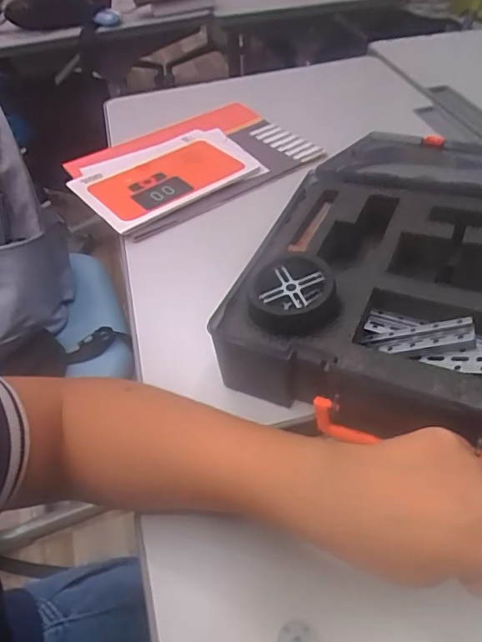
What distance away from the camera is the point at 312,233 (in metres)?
0.450

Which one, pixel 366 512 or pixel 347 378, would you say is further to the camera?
pixel 347 378

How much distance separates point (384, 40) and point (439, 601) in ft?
3.109

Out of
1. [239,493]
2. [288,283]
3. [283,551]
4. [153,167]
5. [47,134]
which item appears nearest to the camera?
[239,493]

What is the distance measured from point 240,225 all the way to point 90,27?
874 millimetres

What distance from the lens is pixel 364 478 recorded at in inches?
9.90

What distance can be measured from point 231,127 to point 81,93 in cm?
67.4

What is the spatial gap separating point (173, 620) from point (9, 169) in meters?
0.656

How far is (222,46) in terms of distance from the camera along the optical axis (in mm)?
2174

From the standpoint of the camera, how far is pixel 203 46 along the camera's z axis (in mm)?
2288

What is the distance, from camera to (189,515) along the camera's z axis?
0.336 meters

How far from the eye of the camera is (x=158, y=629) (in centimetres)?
29.3

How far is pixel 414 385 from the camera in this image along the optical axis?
0.311m

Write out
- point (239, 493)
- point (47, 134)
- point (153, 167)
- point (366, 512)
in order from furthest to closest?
point (47, 134) > point (153, 167) > point (239, 493) > point (366, 512)

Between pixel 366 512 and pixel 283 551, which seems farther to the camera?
pixel 283 551

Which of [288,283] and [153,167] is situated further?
[153,167]

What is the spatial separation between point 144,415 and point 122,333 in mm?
524

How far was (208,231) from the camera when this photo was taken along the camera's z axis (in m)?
0.586

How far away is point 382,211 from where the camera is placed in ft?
1.441

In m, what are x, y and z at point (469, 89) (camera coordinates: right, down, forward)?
(0.517, -0.523, 1.117)

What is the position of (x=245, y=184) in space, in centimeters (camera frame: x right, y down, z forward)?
(0.6, -17.1, 62.1)

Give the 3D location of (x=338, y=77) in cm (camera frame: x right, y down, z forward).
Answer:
(17.2, -43.1, 87.7)

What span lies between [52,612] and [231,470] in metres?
0.294
